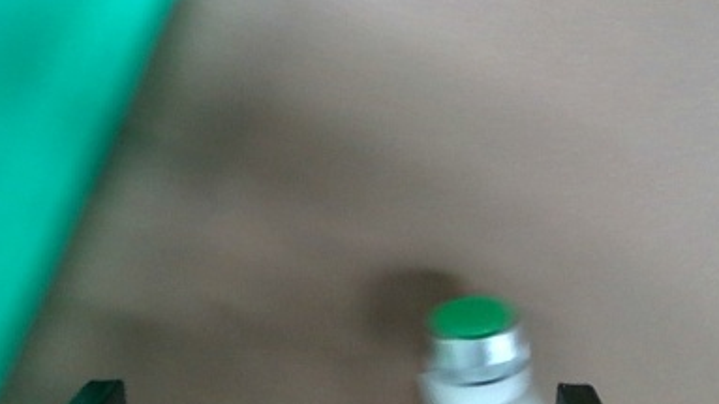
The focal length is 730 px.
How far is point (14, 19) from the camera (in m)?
0.203
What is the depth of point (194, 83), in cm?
21.3
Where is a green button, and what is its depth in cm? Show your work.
Position in the image: (464, 318)
Opposite edges: (430, 318), (515, 318)
Size in pixels = 515 - 430 = 85 px
Real size ≈ 2.7 cm
Depth = focal length × real size / size in pixels = 730 × 2.7 / 85 = 23.2 cm
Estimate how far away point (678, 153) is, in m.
0.241
